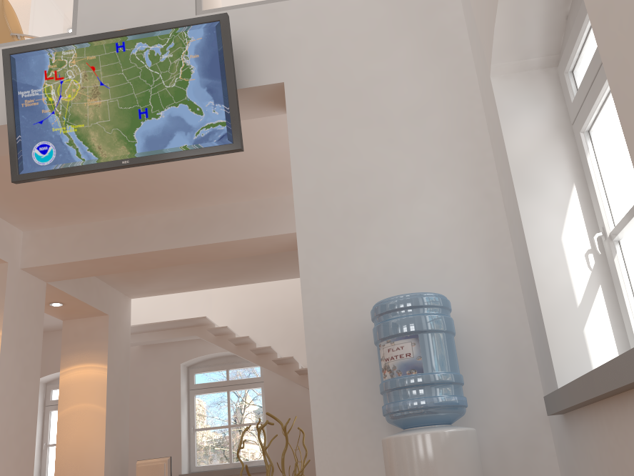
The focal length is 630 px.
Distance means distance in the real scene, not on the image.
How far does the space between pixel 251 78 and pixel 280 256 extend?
13.9 ft

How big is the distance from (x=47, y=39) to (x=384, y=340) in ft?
9.96

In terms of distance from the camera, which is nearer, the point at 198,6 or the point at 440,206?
the point at 440,206

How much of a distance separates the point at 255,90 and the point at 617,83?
8.26ft

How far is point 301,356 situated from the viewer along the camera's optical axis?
968 centimetres

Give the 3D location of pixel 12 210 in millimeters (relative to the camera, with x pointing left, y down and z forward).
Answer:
(2888, -261, 6034)

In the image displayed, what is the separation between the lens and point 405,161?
3517 millimetres

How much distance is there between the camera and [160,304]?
405 inches

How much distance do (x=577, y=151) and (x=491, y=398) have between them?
1.27 m

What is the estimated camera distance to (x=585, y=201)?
2984 mm

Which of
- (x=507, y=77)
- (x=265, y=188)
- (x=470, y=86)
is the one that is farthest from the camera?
(x=265, y=188)

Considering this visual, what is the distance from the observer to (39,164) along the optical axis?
374 centimetres

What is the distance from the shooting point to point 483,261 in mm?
3263

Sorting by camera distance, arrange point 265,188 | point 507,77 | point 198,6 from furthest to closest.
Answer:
point 265,188, point 198,6, point 507,77

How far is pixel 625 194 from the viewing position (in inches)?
117

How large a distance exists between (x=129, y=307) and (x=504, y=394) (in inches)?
272

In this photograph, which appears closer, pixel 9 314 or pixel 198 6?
pixel 198 6

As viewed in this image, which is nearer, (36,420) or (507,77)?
(507,77)

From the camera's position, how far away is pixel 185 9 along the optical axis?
410 centimetres

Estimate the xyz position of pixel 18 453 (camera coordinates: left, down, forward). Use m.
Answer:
(2.80, 2.02, 5.96)

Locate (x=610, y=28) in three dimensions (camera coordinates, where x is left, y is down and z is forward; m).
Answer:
(-0.78, -0.56, 1.68)

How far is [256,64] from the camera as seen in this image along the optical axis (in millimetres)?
3872

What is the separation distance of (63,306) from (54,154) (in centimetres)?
450
